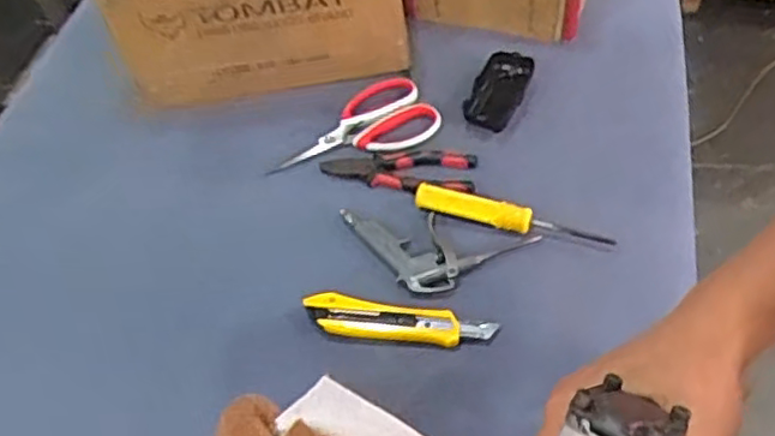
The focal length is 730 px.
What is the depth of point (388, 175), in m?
0.744
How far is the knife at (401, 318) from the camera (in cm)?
64.9
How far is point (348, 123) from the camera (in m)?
0.779
